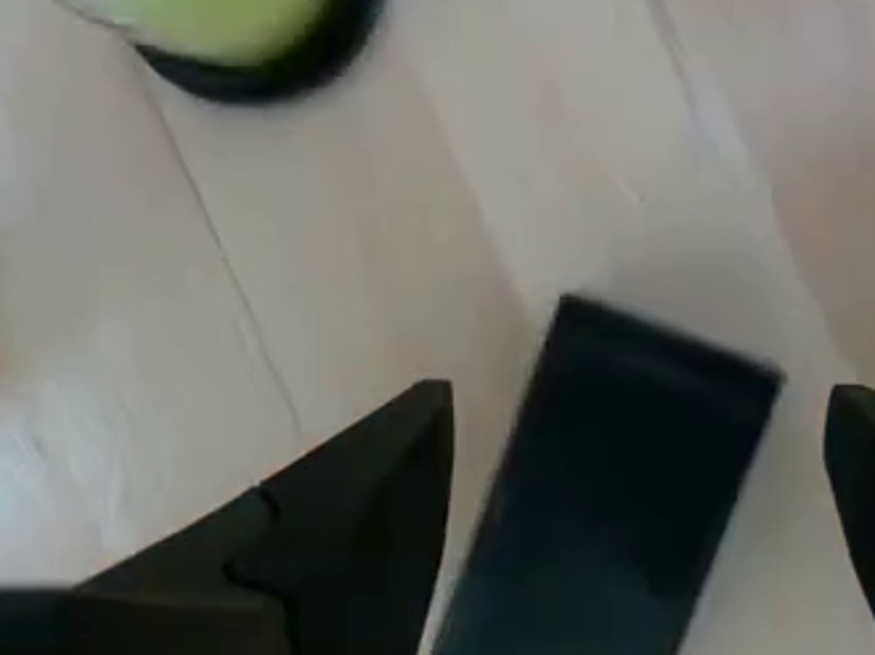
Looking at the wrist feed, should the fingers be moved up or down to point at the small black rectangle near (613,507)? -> Down.
